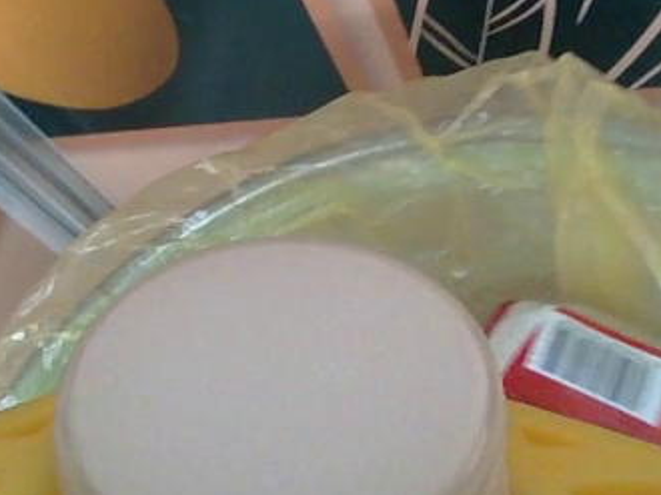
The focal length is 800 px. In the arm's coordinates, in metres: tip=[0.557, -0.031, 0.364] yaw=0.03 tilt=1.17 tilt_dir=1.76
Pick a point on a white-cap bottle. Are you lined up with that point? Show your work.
White-cap bottle: pixel (281, 417)
Going straight down, the gripper lands at: (286, 431)
Offset right in the picture ≈ 0.009 m
Offset up in the picture ≈ -0.008 m
Picture right, in the arm's axes = (cos(yaw), sin(yaw)) = (cos(0.03), sin(0.03)) = (1.000, 0.030)
Picture up, in the arm's axes = (-sin(yaw), cos(yaw)) = (-0.030, 1.000)
Move = offset right · picture right + offset up · picture up = 0.009 · (1.000, 0.030) + (-0.008) · (-0.030, 1.000) = (0.009, -0.008) m
Goal = tip + move = (0.557, -0.031) + (0.009, -0.008) = (0.566, -0.039) m
Length of the move = √(0.009² + (-0.008)²) = 0.012 m
Lined up (within 0.02 m)? 0.012 < 0.02, so yes
